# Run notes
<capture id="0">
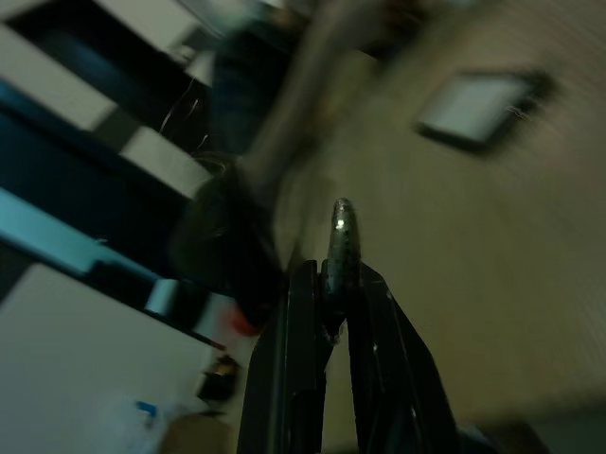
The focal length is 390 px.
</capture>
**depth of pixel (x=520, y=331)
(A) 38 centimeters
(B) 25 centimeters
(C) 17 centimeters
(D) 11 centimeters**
C

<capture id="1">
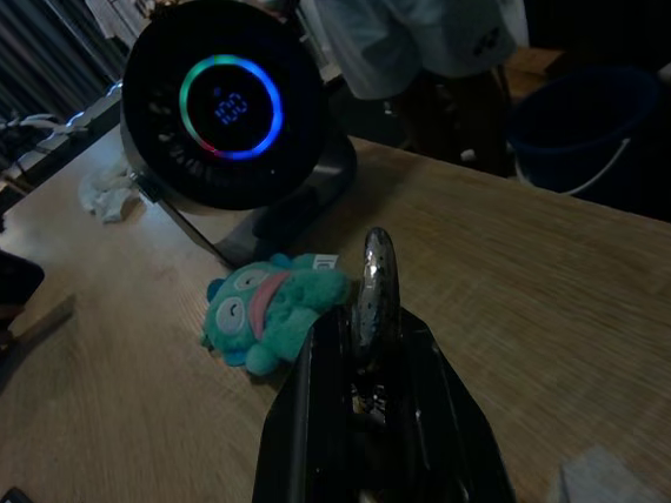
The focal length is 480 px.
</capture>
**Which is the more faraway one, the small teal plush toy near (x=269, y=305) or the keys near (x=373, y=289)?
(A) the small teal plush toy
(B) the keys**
A

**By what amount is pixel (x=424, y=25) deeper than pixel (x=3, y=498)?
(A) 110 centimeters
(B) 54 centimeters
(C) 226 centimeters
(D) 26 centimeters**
B

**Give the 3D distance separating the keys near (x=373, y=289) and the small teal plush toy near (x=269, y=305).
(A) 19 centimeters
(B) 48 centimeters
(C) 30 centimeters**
A

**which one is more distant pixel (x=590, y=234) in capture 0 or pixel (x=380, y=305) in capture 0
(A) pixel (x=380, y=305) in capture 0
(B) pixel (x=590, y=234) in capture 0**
B

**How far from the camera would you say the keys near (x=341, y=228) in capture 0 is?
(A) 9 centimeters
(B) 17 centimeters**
A

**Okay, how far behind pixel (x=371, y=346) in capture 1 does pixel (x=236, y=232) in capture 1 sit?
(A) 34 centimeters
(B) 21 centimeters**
A

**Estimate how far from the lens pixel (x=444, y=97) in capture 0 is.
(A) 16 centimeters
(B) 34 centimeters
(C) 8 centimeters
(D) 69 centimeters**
B

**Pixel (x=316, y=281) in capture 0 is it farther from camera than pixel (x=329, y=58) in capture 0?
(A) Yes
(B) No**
B

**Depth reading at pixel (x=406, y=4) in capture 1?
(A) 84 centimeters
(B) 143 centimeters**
A

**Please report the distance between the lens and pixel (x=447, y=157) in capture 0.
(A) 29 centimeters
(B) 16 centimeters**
A

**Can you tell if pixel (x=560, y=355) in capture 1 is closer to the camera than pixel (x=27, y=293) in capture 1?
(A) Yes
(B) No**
A

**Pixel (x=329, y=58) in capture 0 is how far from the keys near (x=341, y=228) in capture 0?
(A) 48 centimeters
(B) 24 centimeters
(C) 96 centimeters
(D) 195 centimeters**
A

